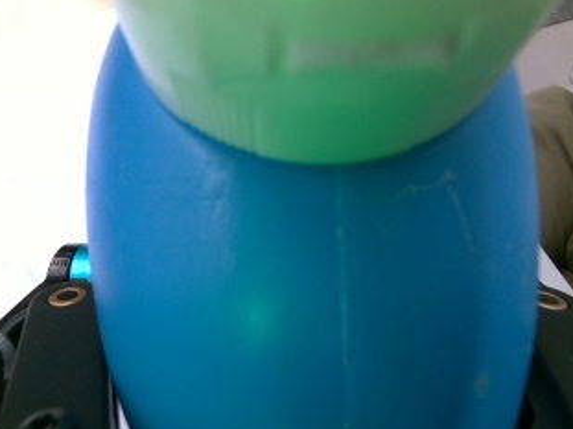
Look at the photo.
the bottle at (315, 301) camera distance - 5.7 centimetres
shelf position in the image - no shelf visible
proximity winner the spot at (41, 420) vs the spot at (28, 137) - the spot at (41, 420)
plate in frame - false
